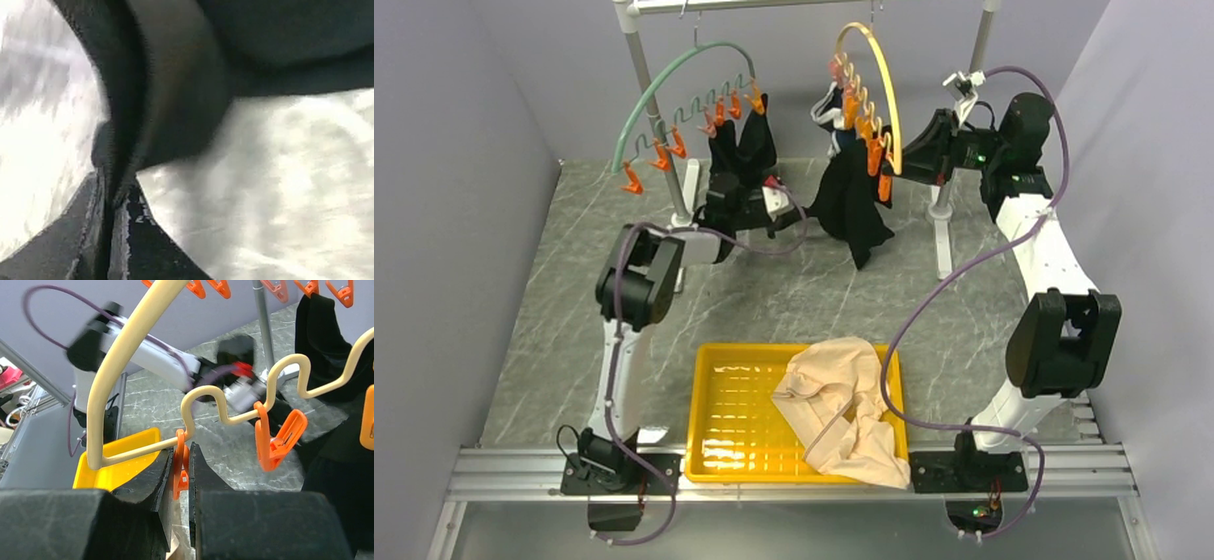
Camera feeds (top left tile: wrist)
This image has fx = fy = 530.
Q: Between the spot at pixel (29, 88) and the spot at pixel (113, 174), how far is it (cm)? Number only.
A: 18.3
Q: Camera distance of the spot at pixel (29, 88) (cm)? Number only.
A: 29.8
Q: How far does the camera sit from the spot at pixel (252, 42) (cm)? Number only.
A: 21.5
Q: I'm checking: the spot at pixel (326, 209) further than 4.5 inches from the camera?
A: yes
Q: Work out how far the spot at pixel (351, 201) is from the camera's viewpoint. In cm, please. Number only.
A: 22.0
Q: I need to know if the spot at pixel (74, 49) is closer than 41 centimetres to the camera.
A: yes
